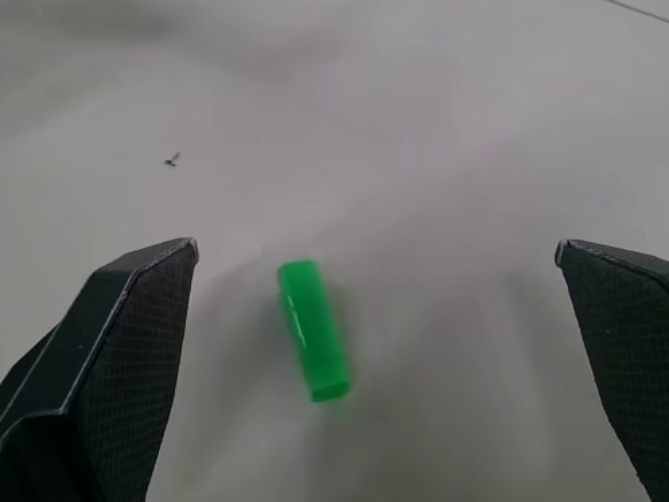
- From where this photo was taken, how far away is the cap at pixel (x=312, y=330)? I need it in millimetres. Use a full sentence.
- In this image, the depth of the cap at pixel (x=312, y=330) is roughly 124 mm.
- Could you check if point (x=283, y=421) is closer to the camera than 200 mm? Answer yes or no.
- yes
- Does the gap between the lens and point (x=146, y=341) exceed 100 mm? Answer yes or no.
- no
- Depth of point (x=107, y=474) from the viewer? I need it in millimetres. Use a full sentence.
- From the lens, point (x=107, y=474) is about 62 mm away.
- Can you estimate how far the cap at pixel (x=312, y=330) is from point (x=362, y=283)? I need it in millimetres. Use a full sentence.
- Measured in 3D, the distance from point (x=362, y=283) to the cap at pixel (x=312, y=330) is 19 mm.
- Which is at a greater distance from the camera, point (x=362, y=283) or point (x=490, y=443)? Use a full sentence.
- Of the two, point (x=362, y=283) and point (x=490, y=443), the farther is point (x=362, y=283).
